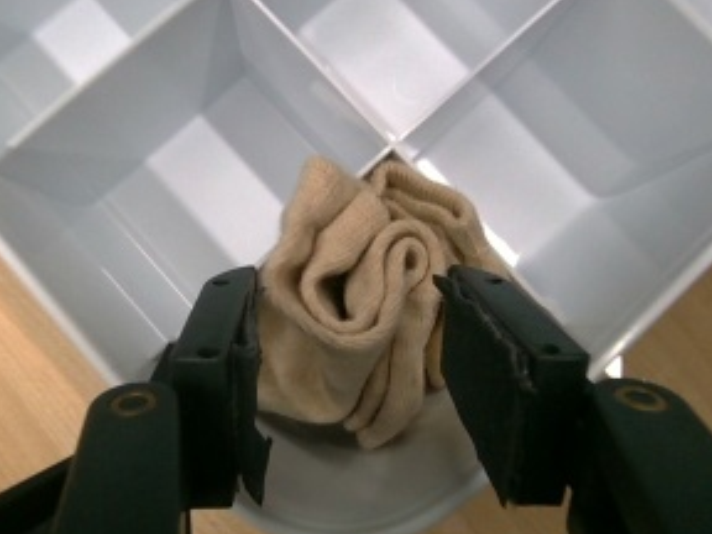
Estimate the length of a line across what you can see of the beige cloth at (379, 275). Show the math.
Actual span: about 6.1 cm
Endpoints: (315, 422), (422, 177)
Span in pixels = sqrt((422 - 315)^2 + (422 - 177)^2) = 267 px
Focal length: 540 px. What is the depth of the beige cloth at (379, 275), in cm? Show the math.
Distance from the camera = focal length * actual span / span in pixels = 540 * 6.1 / 267 = 12.3 cm
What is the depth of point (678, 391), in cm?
18.0
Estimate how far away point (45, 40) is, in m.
0.188
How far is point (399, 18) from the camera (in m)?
0.190
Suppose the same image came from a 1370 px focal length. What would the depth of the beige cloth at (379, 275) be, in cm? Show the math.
Distance from the camera = focal length * actual span / span in pixels = 1370 * 6.1 / 267 = 31.3 cm
